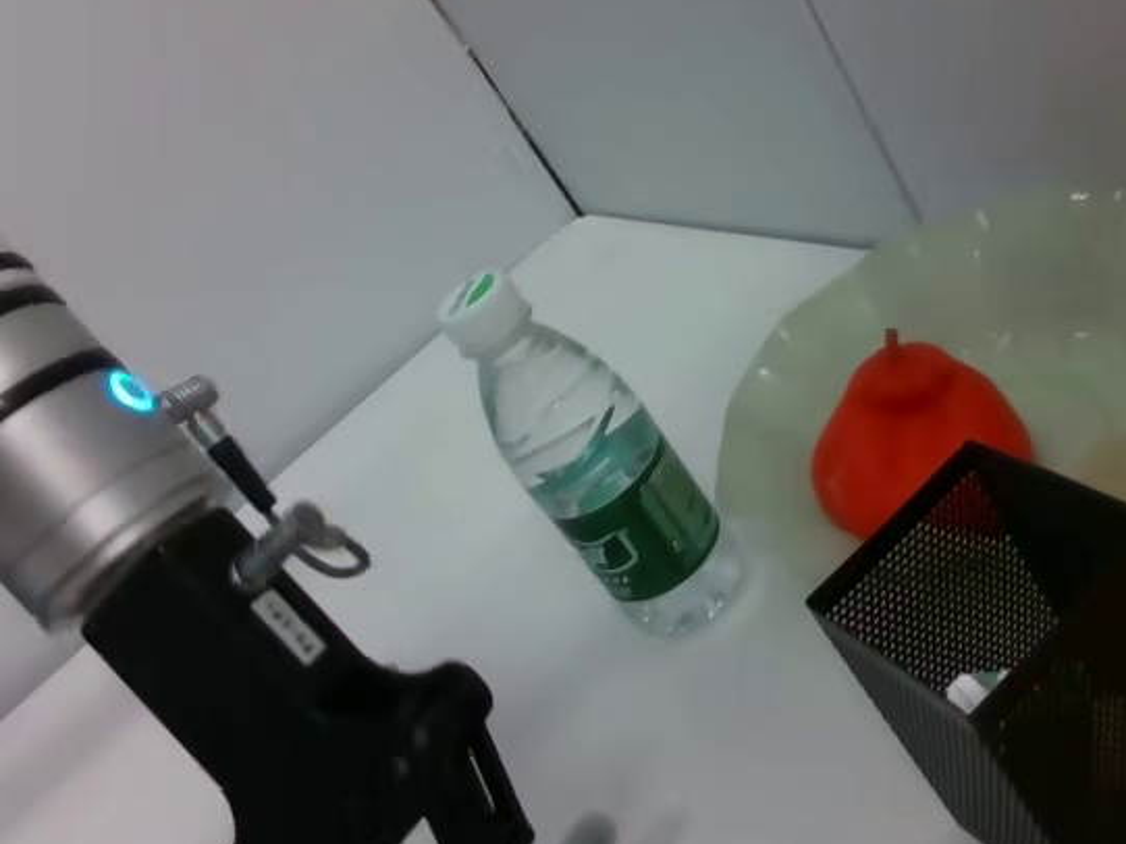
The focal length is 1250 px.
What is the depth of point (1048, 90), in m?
0.533
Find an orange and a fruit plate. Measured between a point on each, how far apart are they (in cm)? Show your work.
Orange: at (913, 439), depth: about 48.4 cm
Fruit plate: at (1083, 287), depth: about 54.7 cm
Difference across the image: about 10.5 cm
Depth difference = 54.7 - 48.4 = 6.3 cm
Distance = sqrt(difference across the image^2 + depth difference^2) = sqrt(10.5^2 + 6.3^2) = 12.2 cm
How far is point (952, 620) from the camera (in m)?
0.384
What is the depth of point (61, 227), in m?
0.827
